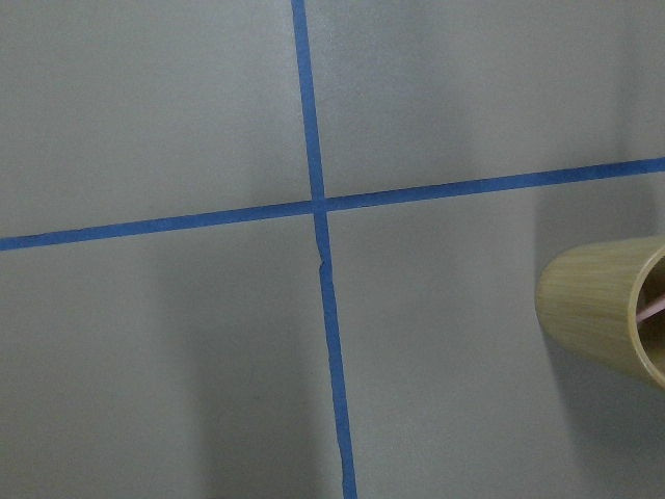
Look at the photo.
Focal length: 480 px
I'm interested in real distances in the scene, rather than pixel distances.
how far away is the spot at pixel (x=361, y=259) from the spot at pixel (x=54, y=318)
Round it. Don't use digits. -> twenty-four centimetres
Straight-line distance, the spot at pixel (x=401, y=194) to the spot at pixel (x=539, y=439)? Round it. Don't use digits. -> twenty-one centimetres
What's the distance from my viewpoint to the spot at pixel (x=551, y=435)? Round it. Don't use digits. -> thirty-five centimetres
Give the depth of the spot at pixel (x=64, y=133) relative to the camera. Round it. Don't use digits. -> thirty-eight centimetres
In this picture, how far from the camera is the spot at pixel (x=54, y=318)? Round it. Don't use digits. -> thirty-seven centimetres
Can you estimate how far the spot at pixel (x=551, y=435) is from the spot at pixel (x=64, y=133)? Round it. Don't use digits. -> forty-four centimetres
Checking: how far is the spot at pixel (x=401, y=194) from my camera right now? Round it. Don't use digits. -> thirty-six centimetres
